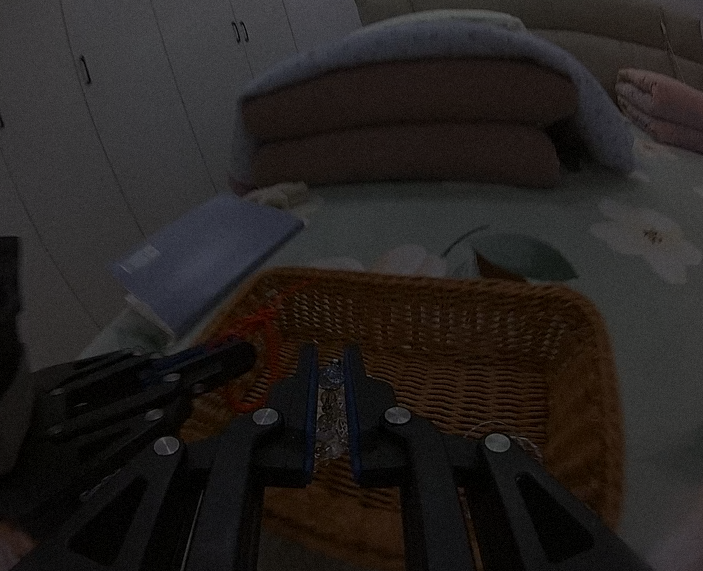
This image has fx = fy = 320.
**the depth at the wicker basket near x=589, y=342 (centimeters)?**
16.3 cm.

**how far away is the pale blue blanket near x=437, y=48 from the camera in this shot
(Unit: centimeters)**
40.0 cm.

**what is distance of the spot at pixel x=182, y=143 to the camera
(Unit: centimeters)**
110.0 cm.

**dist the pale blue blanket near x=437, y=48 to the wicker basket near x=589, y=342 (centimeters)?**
47.6 cm.

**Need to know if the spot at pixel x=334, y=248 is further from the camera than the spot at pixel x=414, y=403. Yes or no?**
Yes.

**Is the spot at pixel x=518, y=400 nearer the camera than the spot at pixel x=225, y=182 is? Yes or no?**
Yes.

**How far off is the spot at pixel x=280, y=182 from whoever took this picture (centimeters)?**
63.0 cm.

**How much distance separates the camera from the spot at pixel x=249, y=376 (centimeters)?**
25.2 cm.

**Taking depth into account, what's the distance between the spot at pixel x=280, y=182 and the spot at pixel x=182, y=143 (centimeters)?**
80.7 cm.

